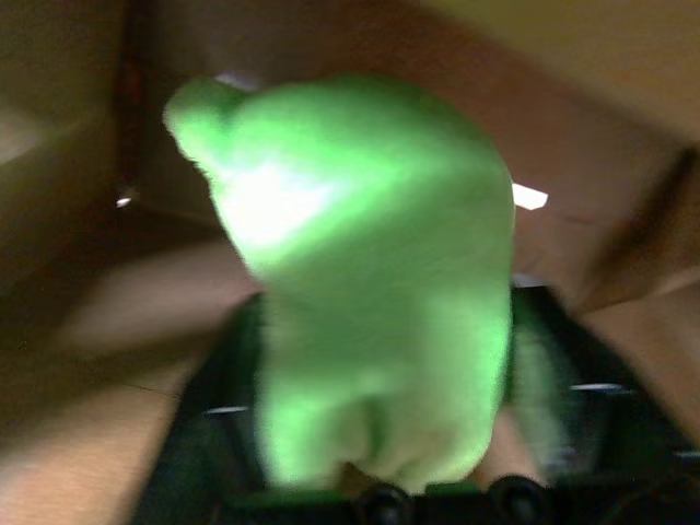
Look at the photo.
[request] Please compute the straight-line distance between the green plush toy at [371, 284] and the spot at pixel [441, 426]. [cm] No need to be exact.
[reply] 3 centimeters
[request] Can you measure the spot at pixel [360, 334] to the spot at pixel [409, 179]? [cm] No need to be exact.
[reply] 3 centimeters
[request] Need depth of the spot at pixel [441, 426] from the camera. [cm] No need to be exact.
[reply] 7 centimeters
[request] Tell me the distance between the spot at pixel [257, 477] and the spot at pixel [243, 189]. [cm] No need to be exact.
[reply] 5 centimeters
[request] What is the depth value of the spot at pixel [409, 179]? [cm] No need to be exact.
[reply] 7 centimeters
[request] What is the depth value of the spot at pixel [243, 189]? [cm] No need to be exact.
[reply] 7 centimeters
